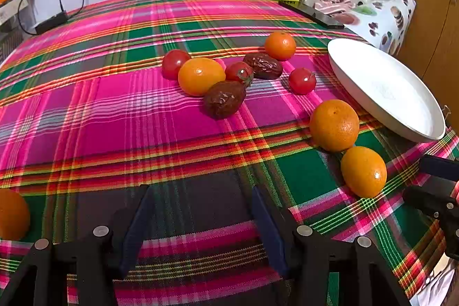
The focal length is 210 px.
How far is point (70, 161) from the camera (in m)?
0.140
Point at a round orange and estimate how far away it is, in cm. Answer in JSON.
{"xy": [199, 74], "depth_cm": 16.6}
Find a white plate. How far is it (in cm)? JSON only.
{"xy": [382, 89], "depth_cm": 19.5}
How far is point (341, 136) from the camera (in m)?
0.125
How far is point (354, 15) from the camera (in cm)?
43.9
